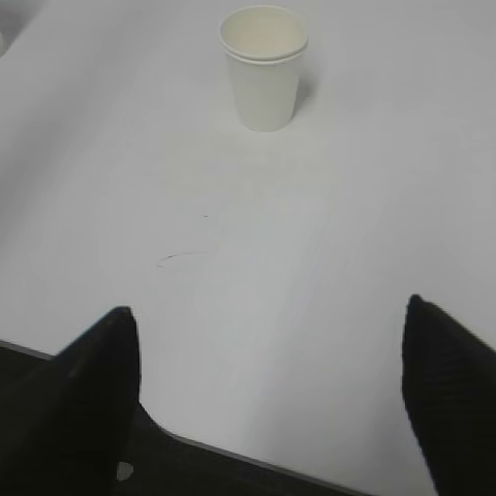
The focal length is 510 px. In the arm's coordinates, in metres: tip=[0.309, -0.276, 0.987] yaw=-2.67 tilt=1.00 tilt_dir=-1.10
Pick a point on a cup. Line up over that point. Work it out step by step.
Cup: pixel (264, 66)
Spot straight below the gripper: (263, 474)
Error right in the picture ≈ 0.001 m
Error up in the picture ≈ 0.286 m
Picture right, in the arm's axes = (cos(yaw), sin(yaw)) = (cos(-2.67), sin(-2.67)) = (-0.891, -0.454)
Picture up, in the arm's axes = (-sin(yaw), cos(yaw)) = (0.454, -0.891)
Move = error right · picture right + error up · picture up = 0.001 · (-0.891, -0.454) + 0.286 · (0.454, -0.891) = (0.129, -0.255) m
Goal = tip + move = (0.309, -0.276) + (0.129, -0.255) = (0.438, -0.531) m
Distance to move = √(0.129² + (-0.255)²) = 0.286 m
Lined up before moving (within 0.02 m)? 0.286 ≥ 0.02, so no
